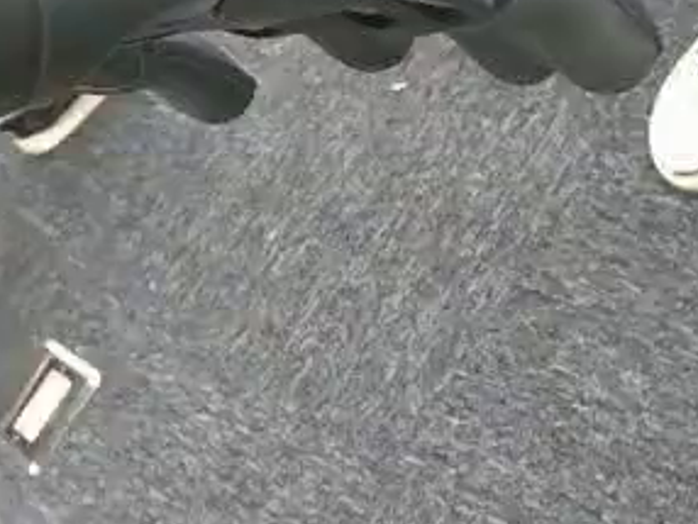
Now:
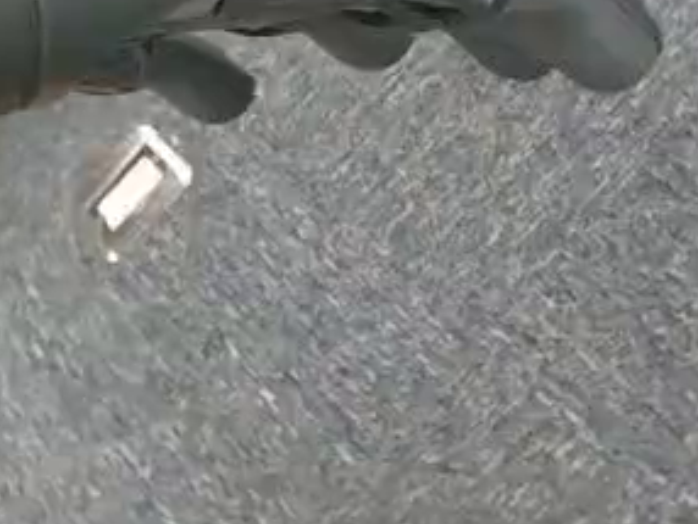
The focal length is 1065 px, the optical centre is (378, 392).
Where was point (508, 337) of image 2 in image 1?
[421, 461]
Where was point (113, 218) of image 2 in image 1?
[30, 432]
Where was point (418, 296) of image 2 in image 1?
[331, 442]
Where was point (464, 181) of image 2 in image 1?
[355, 328]
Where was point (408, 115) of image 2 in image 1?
[293, 280]
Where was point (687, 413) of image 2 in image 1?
[598, 493]
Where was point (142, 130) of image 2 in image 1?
[48, 345]
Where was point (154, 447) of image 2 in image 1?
out of view
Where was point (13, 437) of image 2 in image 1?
out of view
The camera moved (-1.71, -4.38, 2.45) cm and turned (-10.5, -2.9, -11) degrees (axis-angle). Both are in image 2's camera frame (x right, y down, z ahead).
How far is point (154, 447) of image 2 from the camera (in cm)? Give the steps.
Match in image 1: out of view, so can't triangulate
Depth by eye ≈ 89.1 cm
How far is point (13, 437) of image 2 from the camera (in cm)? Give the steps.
Match in image 1: out of view, so can't triangulate
Depth by eye ≈ 98.3 cm
